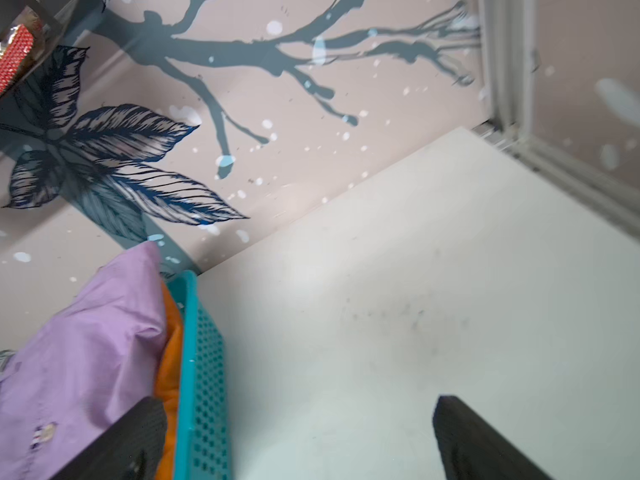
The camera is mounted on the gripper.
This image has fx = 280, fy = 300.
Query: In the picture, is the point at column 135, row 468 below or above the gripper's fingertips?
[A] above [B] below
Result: [B] below
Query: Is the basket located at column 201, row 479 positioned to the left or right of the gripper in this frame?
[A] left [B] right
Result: [A] left
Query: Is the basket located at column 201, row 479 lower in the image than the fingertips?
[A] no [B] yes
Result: [B] yes
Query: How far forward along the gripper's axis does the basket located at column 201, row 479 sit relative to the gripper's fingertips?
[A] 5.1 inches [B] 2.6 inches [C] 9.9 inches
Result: [B] 2.6 inches
